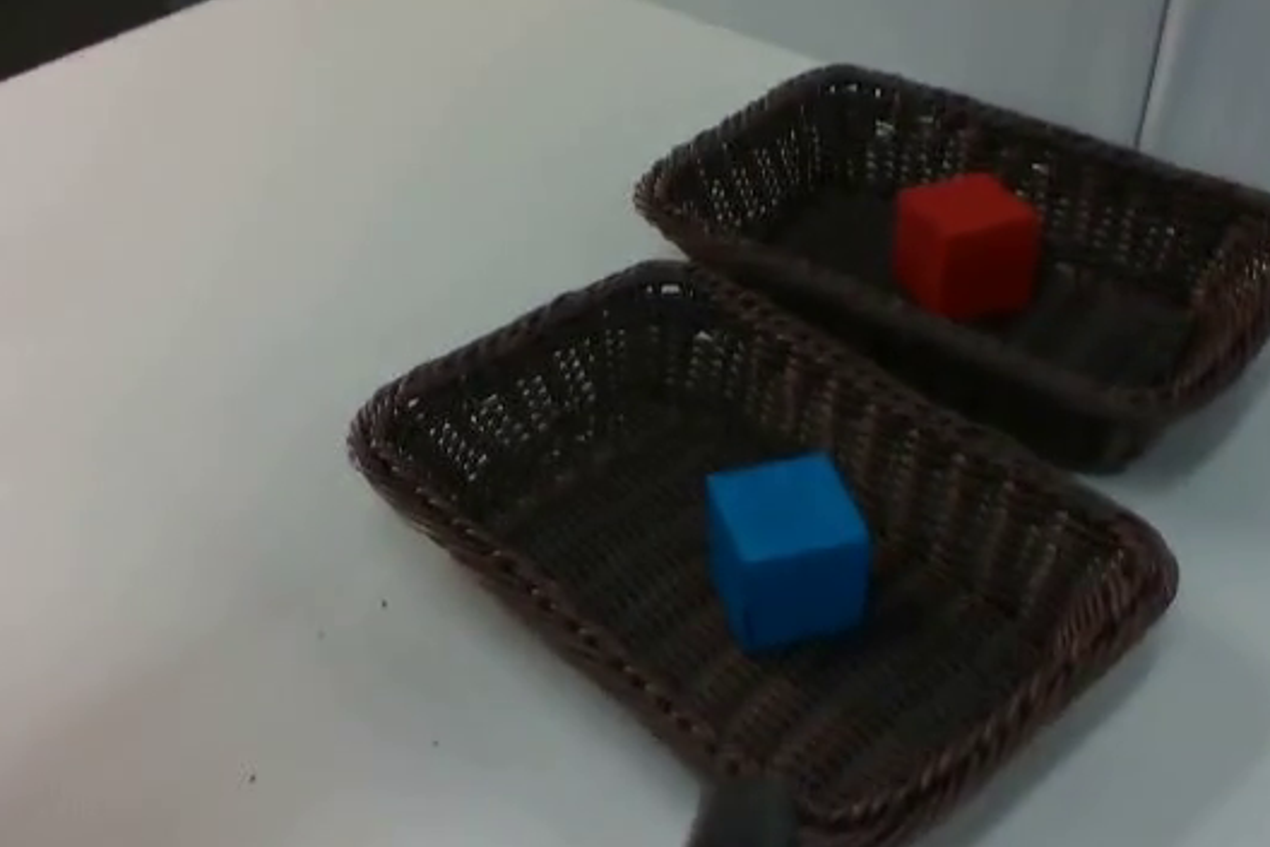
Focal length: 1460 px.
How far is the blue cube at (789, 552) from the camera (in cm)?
55.2
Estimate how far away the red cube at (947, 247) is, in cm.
68.5
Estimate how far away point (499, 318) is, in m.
0.749
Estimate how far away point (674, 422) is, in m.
0.661
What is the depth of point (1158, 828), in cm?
51.2
